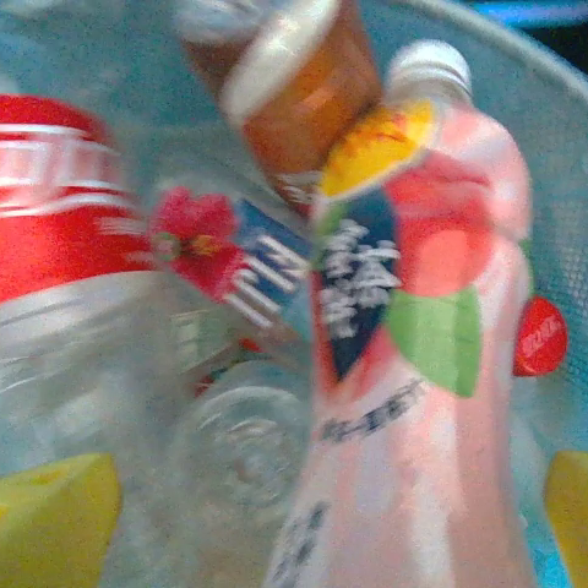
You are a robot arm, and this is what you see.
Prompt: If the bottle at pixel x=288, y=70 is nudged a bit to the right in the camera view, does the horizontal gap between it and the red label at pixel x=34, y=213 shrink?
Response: no

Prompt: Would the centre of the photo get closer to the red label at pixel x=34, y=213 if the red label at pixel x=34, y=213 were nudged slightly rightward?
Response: yes

